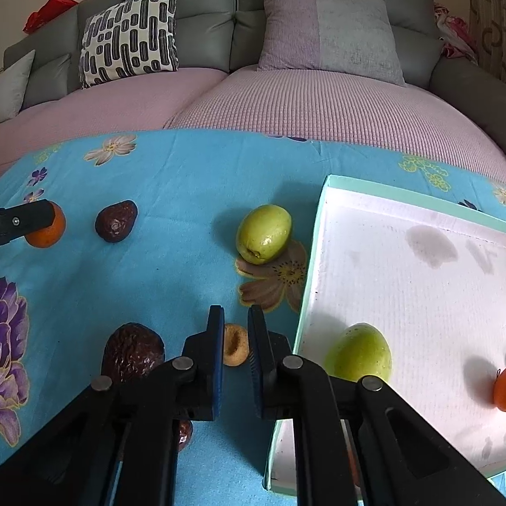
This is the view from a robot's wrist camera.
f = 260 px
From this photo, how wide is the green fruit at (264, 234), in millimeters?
Maybe 50 mm.
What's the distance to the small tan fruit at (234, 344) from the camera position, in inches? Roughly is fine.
Somewhere near 5 in.
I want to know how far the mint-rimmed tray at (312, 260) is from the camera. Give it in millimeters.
Depth: 160 mm.
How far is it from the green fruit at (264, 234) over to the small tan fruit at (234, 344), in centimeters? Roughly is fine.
Estimated: 8 cm.
